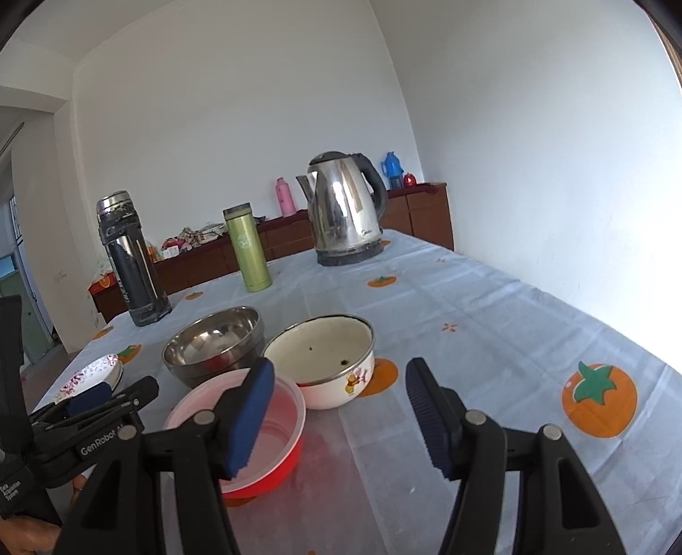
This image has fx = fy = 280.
Q1. Please tell me the depth of the surface at (x=285, y=349) as seen from the camera. In metres, please.
A1. 0.27 meters

Q2. I need to know: is the surface at (x=450, y=94) nearer the camera than the surface at (x=178, y=162) is?
A2. yes

Q3. In this picture, how far from the camera is the surface at (x=236, y=220)? In metres, please.
A3. 0.53 meters

Q4. Tell me the distance from the viewpoint to the surface at (x=333, y=106). In metres, please.
A4. 2.32 meters

Q5. Find the real distance, not the image one, between the surface at (x=333, y=106) and the surface at (x=285, y=349). In metres, please.
A5. 2.68 meters

Q6. What is the depth value of the surface at (x=180, y=164)? In metres, please.
A6. 2.21 meters

Q7. The surface at (x=412, y=245) — depth? In metres, please.
A7. 0.62 meters

Q8. Estimate, in the real 3D scene, the distance from the surface at (x=450, y=94) to the surface at (x=178, y=162). In metres, please.
A8. 2.50 meters

